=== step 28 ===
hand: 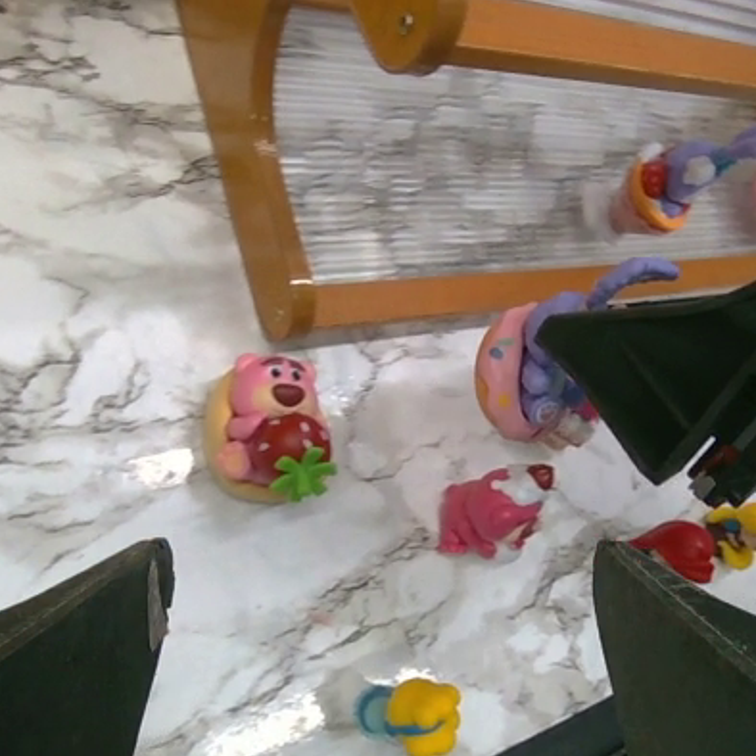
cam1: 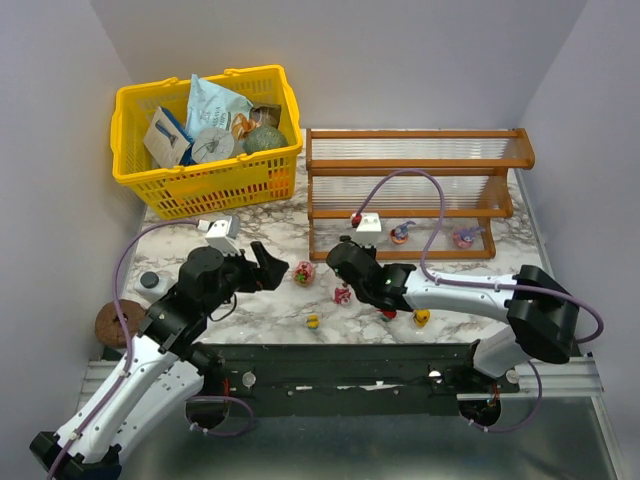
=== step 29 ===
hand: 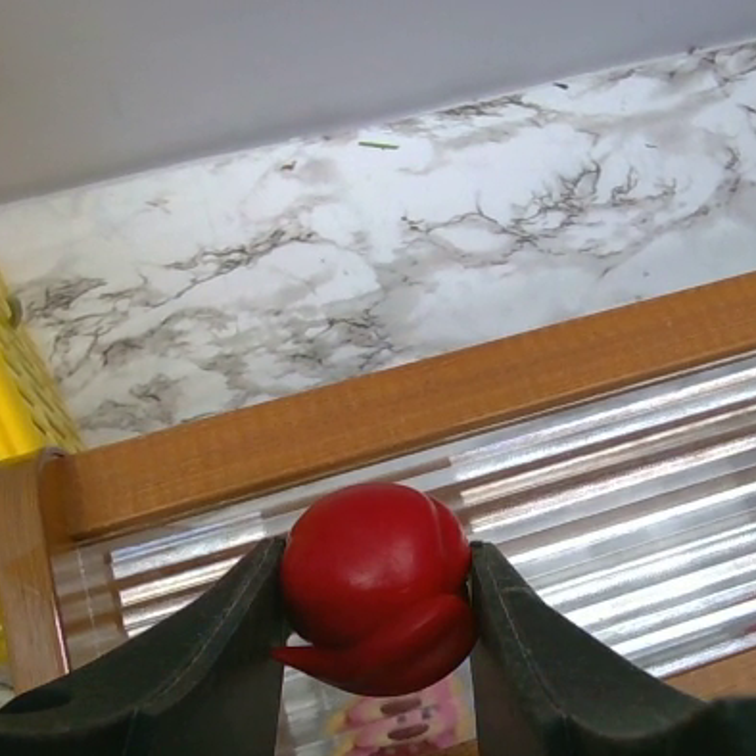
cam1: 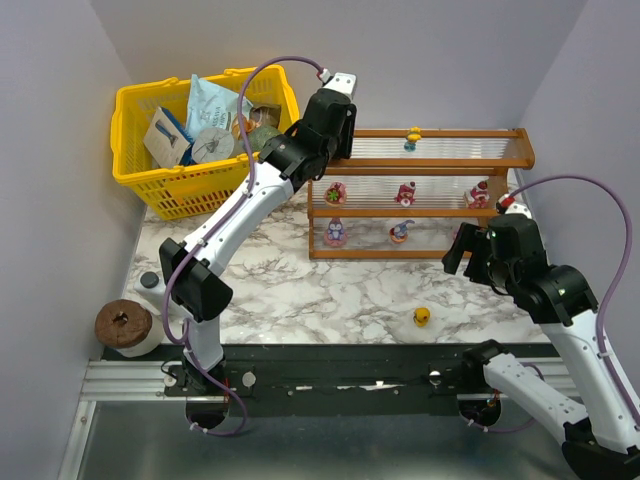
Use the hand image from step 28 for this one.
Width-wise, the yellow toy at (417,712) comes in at 0.029 m.
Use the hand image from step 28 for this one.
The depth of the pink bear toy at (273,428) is 0.292 m.
